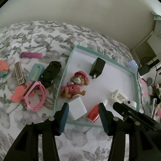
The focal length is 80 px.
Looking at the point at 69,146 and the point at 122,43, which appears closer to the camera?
the point at 69,146

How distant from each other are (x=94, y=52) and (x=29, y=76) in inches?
8.56

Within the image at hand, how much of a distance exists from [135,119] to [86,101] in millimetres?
135

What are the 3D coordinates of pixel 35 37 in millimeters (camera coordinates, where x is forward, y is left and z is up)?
(240, 188, 184)

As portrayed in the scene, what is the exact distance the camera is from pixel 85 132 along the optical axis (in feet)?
0.527

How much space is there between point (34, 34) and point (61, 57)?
19.9 centimetres

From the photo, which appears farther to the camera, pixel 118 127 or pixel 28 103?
pixel 28 103

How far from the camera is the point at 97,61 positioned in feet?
0.708

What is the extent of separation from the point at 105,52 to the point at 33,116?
0.354 metres

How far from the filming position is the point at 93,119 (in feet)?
0.535

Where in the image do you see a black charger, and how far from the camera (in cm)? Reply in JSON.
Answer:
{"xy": [97, 68], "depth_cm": 20.7}

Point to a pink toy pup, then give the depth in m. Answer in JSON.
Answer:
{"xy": [75, 84], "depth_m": 0.180}

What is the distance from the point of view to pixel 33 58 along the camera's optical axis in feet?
0.665

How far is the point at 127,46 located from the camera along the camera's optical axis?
19.70 inches

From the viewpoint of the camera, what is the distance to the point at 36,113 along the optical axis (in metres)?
0.148

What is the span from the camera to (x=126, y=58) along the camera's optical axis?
1.220 ft

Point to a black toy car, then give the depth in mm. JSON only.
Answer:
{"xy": [50, 73], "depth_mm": 175}

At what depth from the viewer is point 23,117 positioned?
0.130 meters

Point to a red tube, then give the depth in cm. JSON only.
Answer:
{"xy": [95, 112], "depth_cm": 17.2}

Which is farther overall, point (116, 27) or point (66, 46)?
point (116, 27)

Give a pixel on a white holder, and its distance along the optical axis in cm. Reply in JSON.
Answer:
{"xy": [119, 96], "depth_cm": 20.8}

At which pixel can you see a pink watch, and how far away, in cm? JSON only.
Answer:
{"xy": [35, 95], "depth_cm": 16.5}

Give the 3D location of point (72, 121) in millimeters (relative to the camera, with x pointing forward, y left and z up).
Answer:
(164, 19, -99)
